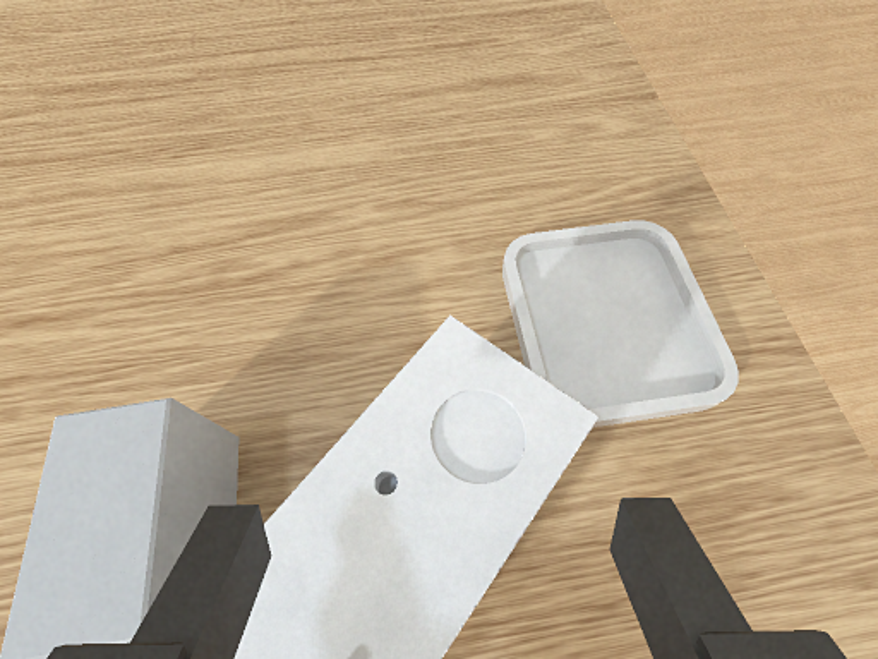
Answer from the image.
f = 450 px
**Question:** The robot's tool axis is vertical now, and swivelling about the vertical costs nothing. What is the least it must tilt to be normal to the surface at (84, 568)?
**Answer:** Approximately 0 deg.

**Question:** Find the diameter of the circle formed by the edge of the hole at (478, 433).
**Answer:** Approximately 36 millimeters.

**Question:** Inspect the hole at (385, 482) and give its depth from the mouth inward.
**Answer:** Approximately 12 millimeters.

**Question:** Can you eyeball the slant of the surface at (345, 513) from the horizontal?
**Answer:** Approximately 0 deg.

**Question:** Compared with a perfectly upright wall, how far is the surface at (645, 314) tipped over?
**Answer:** Approximately 90 deg.

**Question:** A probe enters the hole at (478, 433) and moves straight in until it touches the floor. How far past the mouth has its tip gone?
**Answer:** Approximately 3 millimeters.

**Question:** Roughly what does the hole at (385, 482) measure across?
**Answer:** Approximately 8 millimeters.

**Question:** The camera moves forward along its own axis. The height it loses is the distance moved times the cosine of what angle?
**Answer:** Approximately 27 deg.

